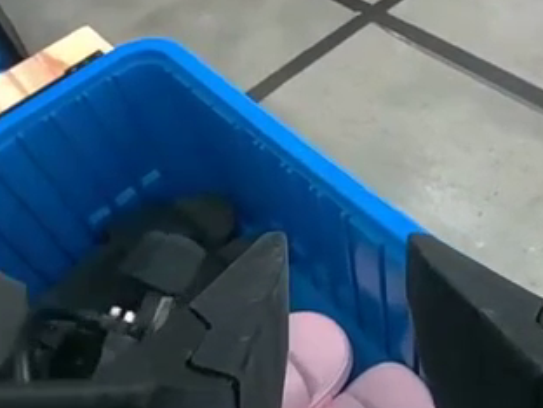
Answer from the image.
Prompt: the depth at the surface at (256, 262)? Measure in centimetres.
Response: 8.9 cm.

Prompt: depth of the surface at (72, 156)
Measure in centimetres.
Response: 54.0 cm.

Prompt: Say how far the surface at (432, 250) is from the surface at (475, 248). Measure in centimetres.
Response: 146.1 cm.

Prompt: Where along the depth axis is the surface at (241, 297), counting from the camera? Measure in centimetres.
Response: 7.7 cm.

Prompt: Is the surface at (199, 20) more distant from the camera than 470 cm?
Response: No.

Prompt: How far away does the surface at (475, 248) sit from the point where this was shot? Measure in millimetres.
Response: 1461 mm.

